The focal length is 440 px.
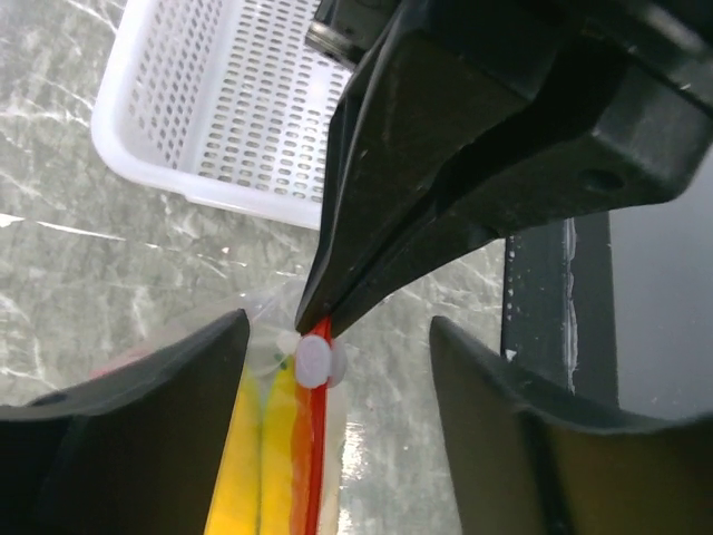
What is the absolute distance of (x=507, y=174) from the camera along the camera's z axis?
0.077 metres

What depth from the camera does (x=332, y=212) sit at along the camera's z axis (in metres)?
0.146

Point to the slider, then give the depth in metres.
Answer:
(315, 362), 0.132 metres

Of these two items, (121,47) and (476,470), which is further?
(121,47)

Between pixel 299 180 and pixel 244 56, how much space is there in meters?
0.132

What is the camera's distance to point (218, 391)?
11.9cm

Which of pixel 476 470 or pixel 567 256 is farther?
pixel 567 256

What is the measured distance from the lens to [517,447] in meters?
0.070

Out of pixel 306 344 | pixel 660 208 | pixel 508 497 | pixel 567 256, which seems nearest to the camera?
pixel 508 497

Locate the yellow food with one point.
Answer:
(251, 468)

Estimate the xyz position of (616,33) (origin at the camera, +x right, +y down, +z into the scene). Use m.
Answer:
(0.034, -0.031, 0.057)

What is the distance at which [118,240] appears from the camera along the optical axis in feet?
1.110

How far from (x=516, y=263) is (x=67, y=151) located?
1.328 feet

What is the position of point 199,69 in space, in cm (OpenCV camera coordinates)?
(-13.4, -17.4, 37.5)

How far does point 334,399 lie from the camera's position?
0.345 meters

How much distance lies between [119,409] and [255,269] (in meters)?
0.293

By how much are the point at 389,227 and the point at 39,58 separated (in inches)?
16.00

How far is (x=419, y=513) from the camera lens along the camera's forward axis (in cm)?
34.3

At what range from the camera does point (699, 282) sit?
18.65 inches
